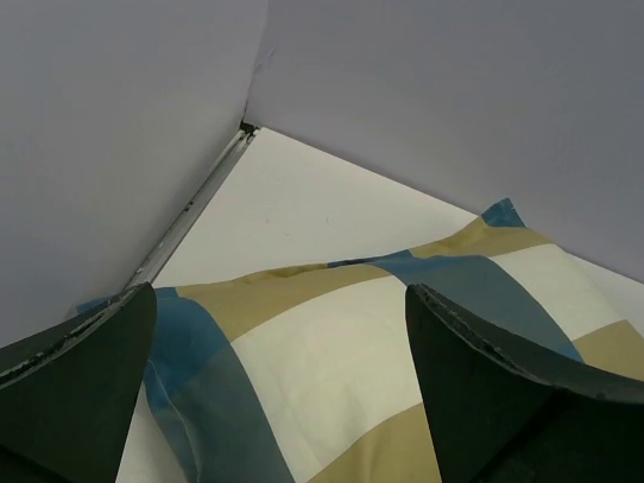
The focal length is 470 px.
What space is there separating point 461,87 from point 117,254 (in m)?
0.60

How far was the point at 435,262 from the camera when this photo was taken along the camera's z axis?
1.852 feet

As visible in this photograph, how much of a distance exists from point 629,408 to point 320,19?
0.81 metres

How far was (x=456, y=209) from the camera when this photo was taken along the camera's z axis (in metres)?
0.93

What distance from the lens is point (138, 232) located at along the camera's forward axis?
61.6 centimetres

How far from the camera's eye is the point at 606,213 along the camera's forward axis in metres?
0.89

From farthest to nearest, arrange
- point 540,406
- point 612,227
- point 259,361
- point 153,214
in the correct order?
point 612,227 > point 153,214 > point 259,361 > point 540,406

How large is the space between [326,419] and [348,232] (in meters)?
0.44

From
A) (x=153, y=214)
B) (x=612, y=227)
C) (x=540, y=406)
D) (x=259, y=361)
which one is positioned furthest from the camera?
(x=612, y=227)

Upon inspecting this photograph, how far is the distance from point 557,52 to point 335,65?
13.74 inches

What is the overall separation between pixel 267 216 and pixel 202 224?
0.11m

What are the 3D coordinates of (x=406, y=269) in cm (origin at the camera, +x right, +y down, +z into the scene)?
(9.6, 3.2, 53.7)

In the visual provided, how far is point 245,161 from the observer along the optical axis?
2.718 feet

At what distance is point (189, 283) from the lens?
24.82 inches

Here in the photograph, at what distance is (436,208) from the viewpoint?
90.9 centimetres

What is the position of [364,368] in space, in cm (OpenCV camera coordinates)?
(3.7, 11.2, 41.5)

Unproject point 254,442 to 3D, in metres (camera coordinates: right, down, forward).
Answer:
(-0.053, 0.158, 0.367)

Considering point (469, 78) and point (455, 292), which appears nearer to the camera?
point (455, 292)

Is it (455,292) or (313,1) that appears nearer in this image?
(455,292)

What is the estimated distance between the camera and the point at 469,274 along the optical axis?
55.5 centimetres

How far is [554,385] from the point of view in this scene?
0.233 feet

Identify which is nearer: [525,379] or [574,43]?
[525,379]

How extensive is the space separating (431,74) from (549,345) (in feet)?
1.59
